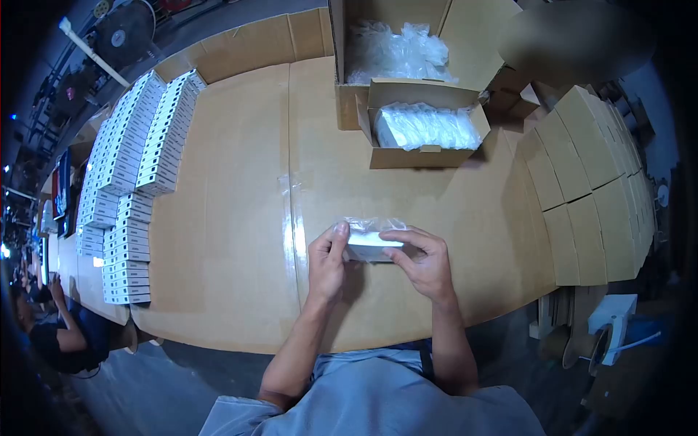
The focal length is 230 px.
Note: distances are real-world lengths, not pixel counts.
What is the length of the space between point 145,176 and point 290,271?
444 mm

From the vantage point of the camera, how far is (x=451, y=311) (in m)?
0.30

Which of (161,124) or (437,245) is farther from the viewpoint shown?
(161,124)

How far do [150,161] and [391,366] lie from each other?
2.332 feet

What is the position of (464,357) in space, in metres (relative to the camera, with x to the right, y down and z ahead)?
(0.215, 0.248, 0.299)

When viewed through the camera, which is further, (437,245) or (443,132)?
(443,132)

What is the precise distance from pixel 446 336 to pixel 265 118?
0.61m

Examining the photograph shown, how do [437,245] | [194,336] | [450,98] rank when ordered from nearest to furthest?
[437,245] → [450,98] → [194,336]

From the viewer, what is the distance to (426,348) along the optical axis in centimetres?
41.2

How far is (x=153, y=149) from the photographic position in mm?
402

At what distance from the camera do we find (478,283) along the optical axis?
0.41 meters

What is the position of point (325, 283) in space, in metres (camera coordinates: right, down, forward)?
(-0.025, 0.090, 0.300)

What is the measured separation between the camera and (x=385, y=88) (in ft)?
1.08

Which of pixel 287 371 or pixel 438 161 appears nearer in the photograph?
pixel 287 371

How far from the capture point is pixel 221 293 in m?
0.42

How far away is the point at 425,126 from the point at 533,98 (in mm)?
450

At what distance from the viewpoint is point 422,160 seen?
18.34 inches

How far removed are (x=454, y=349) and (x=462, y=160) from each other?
16.14 inches

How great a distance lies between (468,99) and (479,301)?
418mm

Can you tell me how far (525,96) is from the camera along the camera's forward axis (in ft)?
1.32

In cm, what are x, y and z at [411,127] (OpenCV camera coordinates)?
(12.5, -16.9, 37.8)

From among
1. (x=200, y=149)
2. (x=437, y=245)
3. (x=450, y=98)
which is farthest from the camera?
(x=200, y=149)

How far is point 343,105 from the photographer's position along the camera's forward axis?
0.40 m
